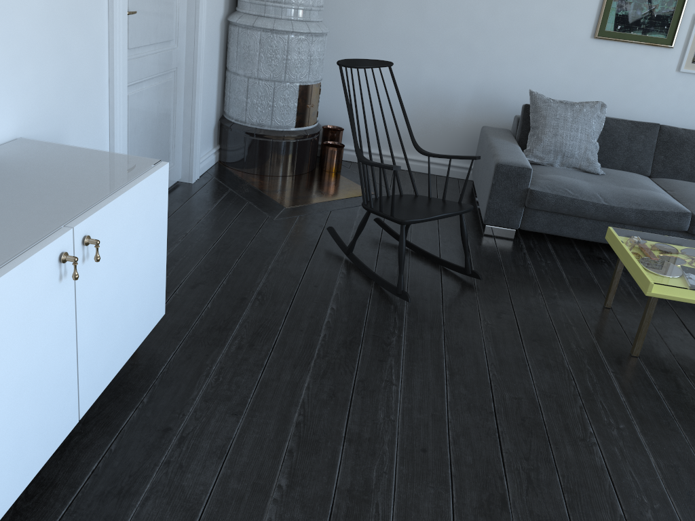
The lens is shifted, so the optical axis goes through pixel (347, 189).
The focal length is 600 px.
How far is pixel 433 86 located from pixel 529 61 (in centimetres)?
73

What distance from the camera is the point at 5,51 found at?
1.99m

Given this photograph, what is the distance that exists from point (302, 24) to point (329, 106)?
882 millimetres

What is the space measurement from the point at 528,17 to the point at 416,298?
2.53 meters

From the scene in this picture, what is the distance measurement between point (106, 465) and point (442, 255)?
211 cm

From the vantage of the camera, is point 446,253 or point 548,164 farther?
point 548,164

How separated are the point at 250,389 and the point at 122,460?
0.49 metres

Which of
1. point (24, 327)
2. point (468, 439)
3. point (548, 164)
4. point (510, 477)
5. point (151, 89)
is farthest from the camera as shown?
point (548, 164)

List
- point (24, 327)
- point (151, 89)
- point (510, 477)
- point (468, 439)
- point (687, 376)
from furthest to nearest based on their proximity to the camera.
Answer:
point (151, 89) → point (687, 376) → point (468, 439) → point (510, 477) → point (24, 327)

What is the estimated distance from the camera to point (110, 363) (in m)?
1.87

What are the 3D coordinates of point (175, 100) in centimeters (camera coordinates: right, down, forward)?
(-105, -55, 365)

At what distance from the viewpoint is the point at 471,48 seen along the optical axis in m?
4.49

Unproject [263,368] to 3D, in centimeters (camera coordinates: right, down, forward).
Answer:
(-32, 67, 224)

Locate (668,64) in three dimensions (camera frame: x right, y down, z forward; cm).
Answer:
(234, -91, 436)

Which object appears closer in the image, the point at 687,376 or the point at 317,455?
the point at 317,455

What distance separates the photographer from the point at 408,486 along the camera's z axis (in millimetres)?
1799

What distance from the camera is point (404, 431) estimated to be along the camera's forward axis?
6.62 feet

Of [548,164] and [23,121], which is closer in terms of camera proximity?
[23,121]

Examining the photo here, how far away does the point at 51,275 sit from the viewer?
1453 millimetres

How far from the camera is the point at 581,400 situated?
2.30 metres

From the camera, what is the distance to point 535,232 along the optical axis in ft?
12.8

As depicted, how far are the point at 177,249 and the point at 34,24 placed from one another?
1.31m

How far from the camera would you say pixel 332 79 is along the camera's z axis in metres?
4.70
